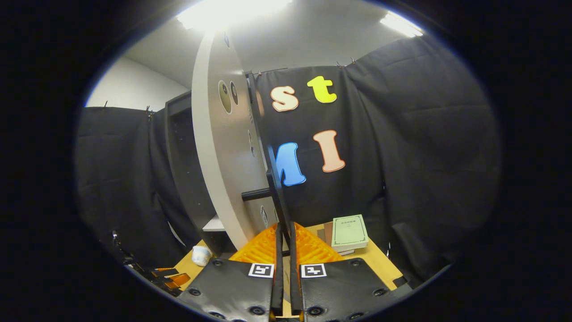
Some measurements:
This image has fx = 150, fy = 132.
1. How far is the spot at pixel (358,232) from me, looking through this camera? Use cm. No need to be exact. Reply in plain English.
The distance between the lens and the spot at pixel (358,232) is 52 centimeters.
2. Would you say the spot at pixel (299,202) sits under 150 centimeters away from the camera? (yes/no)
yes
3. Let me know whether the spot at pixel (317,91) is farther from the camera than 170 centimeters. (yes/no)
no
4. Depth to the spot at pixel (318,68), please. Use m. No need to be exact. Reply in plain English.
In this image, the depth of the spot at pixel (318,68) is roughly 0.90 meters.
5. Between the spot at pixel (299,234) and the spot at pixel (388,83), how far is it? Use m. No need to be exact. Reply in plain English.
Between the spot at pixel (388,83) and the spot at pixel (299,234), the distance is 1.01 meters.
